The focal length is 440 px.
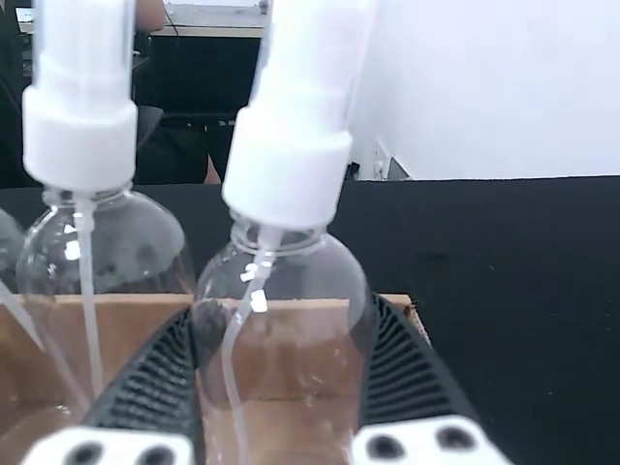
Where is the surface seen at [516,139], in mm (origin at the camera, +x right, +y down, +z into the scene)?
(375, -154, 778)

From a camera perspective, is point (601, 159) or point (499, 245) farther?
point (601, 159)

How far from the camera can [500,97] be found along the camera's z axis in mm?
801

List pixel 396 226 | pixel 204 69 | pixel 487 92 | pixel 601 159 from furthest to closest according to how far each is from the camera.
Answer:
pixel 204 69 → pixel 487 92 → pixel 601 159 → pixel 396 226

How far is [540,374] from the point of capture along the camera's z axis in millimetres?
202

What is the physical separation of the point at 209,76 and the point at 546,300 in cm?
159.2

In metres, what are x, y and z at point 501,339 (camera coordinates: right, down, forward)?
(0.097, 0.056, 0.218)

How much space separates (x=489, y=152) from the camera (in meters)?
0.859

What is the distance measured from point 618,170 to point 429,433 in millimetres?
685

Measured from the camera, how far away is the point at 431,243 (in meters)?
0.280

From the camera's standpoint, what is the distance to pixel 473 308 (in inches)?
9.23

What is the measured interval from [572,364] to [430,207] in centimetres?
13.8

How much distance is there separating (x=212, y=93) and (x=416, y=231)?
5.022 ft

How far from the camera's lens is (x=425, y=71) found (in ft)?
3.422

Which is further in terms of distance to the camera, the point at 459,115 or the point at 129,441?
the point at 459,115

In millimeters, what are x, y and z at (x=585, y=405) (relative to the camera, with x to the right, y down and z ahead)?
(121, 77, 189)

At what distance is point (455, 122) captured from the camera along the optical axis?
954 mm

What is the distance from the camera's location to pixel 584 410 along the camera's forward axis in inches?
7.37

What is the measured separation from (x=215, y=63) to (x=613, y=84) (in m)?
1.340

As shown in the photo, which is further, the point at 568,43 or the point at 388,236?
the point at 568,43

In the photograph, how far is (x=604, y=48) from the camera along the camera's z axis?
586 mm

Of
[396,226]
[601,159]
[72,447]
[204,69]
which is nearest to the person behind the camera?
[72,447]
